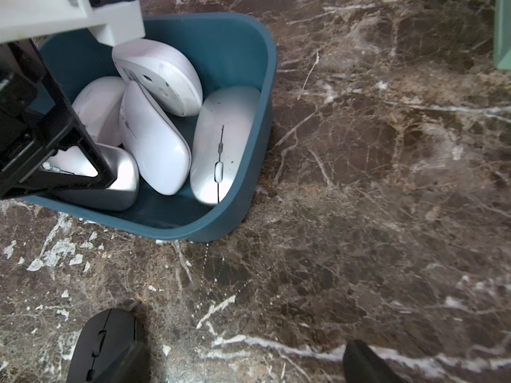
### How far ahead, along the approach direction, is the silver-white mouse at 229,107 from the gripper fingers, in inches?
6.4 in

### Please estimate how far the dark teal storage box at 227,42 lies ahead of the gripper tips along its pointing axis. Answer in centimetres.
17.3 cm

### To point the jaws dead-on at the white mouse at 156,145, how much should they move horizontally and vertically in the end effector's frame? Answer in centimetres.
7.6 cm to the left, 4.6 cm up

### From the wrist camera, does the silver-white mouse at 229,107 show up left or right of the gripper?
left

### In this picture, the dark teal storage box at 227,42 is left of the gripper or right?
left

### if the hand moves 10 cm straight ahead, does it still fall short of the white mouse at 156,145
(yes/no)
yes

